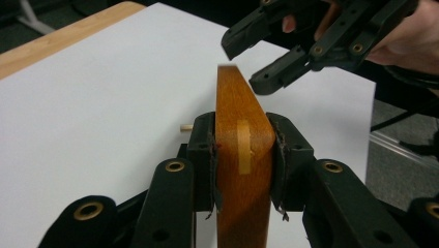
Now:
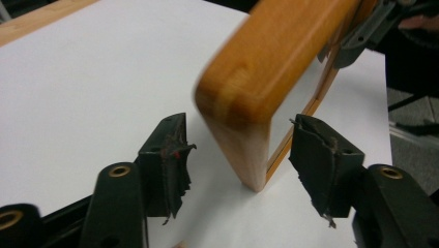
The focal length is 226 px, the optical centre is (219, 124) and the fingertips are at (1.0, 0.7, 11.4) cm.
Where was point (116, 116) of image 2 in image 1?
[131, 128]
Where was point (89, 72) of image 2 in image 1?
[110, 88]
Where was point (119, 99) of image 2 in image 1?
[134, 113]
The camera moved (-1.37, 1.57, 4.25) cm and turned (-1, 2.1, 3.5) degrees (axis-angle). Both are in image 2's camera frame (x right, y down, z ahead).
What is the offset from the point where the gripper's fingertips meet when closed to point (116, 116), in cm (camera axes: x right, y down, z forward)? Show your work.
In image 1: (131, 128)
Lens distortion: small
Corrected for the turn = (131, 128) rotated by (1, -2.1, -3.5) degrees = (122, 130)
Shift in y = 130 - 116 = 14 px
Pixels from centre = 130 - 124 = 6 px
Depth = (focal length × move down - pixels from centre × move ahead) / shift = (226 × 1.57 - 6 × 4.25) / 14 = (354.82 - 25.5) / 14 = 329.32 / 14 = 23.5 cm
Right of the camera = (x - centre x) × depth / focal length = (116 - 219) × 23.5 / 226 = -10.7 cm
Down from the camera = (y - centre y) × depth / focal length = (116 - 124) × 23.5 / 226 = -0.8 cm
Offset = (right, down, depth) - fingertips = (-10.7, -0.8, 23.5) - (1.0, 0.7, 11.4) = (-11.7, -1.5, 12.1) cm
Between the fingers? no
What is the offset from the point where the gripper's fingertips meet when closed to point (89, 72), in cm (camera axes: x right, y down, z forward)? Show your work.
In image 1: (110, 88)
Lens distortion: small
Corrected for the turn = (110, 88) rotated by (1, -2.1, -3.5) degrees = (97, 90)
Shift in y = 90 - 72 = 18 px
Pixels from centre = 90 - 124 = -34 px
Depth = (focal length × move down - pixels from centre × move ahead) / shift = (226 × 1.57 - (-34) × 4.25) / 18 = (354.82 - (-144.5)) / 18 = 499.32 / 18 = 27.7 cm
Right of the camera ≈ -16.1 cm
Down from the camera ≈ -6.4 cm
Offset = (right, down, depth) - fingertips = (-16.1, -6.4, 27.7) - (1.0, 0.7, 11.4) = (-17.1, -7.1, 16.3) cm
Between the fingers? no
